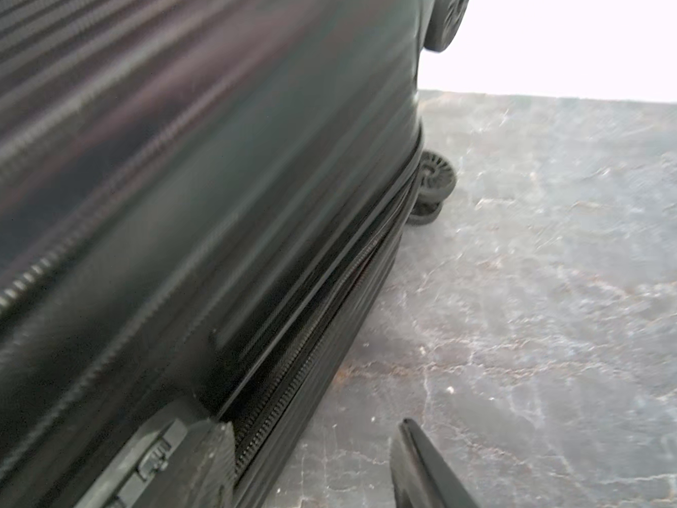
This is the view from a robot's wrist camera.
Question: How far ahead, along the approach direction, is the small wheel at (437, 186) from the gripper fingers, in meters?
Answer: approximately 0.255 m

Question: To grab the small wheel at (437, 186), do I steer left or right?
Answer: right

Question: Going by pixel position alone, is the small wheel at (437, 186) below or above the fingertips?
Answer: above

